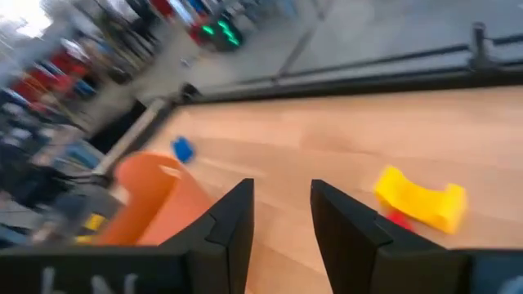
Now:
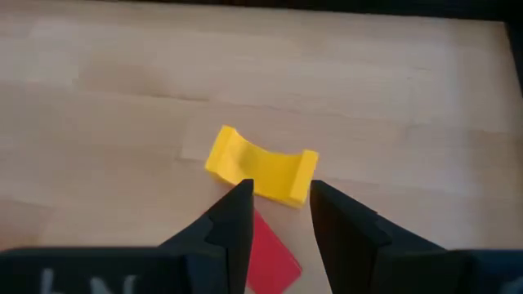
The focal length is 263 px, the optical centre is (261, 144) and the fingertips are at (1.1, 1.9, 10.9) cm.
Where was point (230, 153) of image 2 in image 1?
[394, 185]
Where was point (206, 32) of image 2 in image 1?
[384, 110]
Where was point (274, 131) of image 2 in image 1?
[431, 175]
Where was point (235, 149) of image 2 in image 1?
[398, 183]
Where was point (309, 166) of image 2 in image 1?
[455, 198]
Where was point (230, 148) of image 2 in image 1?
[393, 181]
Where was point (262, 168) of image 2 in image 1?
[418, 199]
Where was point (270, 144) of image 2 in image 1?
[428, 184]
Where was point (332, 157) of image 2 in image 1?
[480, 195]
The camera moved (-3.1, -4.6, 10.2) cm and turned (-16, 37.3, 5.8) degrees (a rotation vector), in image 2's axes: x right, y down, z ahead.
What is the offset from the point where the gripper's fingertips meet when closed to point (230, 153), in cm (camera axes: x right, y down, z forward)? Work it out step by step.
Same point in image 1: (394, 185)
Lens distortion: small
Corrected for the turn = (394, 185) rotated by (16, -37.3, -5.8) degrees = (211, 104)
Disparity in y = 104 − 153 = -49 px
Pixels from centre = 104 − 144 = -40 px
Depth = (focal length × move down − pixels from centre × move ahead) / disparity = (263 × (-4.6) − (-40) × 10.2) / (-49) = (-1209.8 − (-408)) / (-49) = -801.8 / (-49) = 16.4 cm
Right of the camera = (x − centre x) × depth / focal length = (230 − 261) × 16.4 / 263 = -1.9 cm
Down from the camera = (y − centre y) × depth / focal length = (153 − 144) × 16.4 / 263 = 0.6 cm
Offset = (right, down, depth) − fingertips = (-1.9, 0.6, 16.4) − (1.1, 1.9, 10.9) = (-3.0, -1.3, 5.5) cm
Would the fingertips close on that exact spot? no
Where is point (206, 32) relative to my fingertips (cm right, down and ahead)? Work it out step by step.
Same point in image 1: (384, 110)
Lens distortion: small, but there's too little parallax to triangulate reliably
Depth ≈ 22.4 cm
Right of the camera = (x − centre x) × depth / focal length = (206 − 261) × 22.4 / 263 = -4.7 cm
Down from the camera = (y − centre y) × depth / focal length = (32 − 144) × 22.4 / 263 = -9.5 cm
Offset = (right, down, depth) − fingertips = (-4.7, -9.5, 22.4) − (1.1, 1.9, 10.9) = (-5.8, -11.4, 11.5) cm
Would the fingertips close on that exact spot? no
